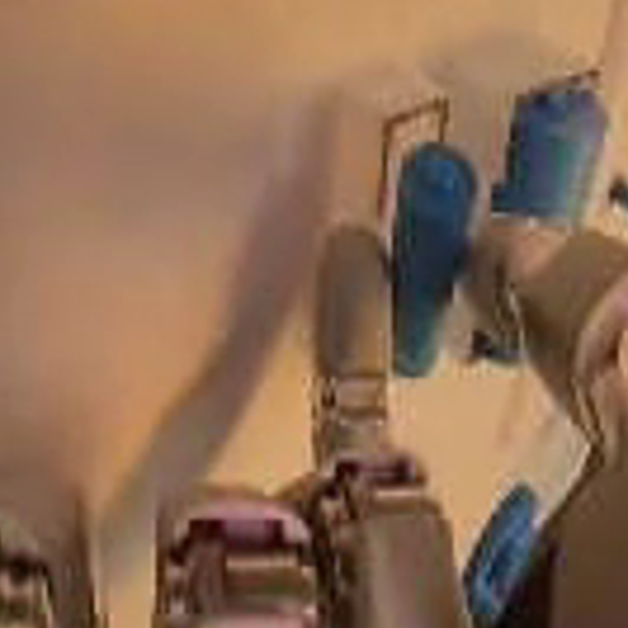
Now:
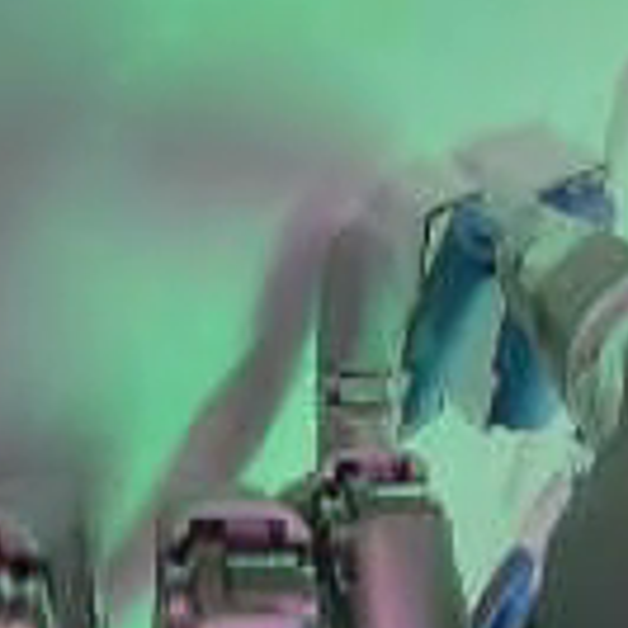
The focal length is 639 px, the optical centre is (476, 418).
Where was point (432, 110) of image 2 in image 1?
[404, 7]
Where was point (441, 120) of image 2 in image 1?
[416, 17]
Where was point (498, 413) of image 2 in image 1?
[488, 337]
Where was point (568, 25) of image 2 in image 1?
out of view
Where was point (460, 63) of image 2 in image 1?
out of view
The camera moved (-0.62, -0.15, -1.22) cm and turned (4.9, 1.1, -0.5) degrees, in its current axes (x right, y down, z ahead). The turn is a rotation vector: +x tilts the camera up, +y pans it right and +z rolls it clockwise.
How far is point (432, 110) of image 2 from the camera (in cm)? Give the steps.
In image 1: (404, 7)
Lens distortion: too large to triangulate
Depth by eye ≈ 13.6 cm
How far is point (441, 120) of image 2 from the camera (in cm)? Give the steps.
In image 1: (416, 17)
Lens distortion: too large to triangulate
Depth by eye ≈ 14.0 cm
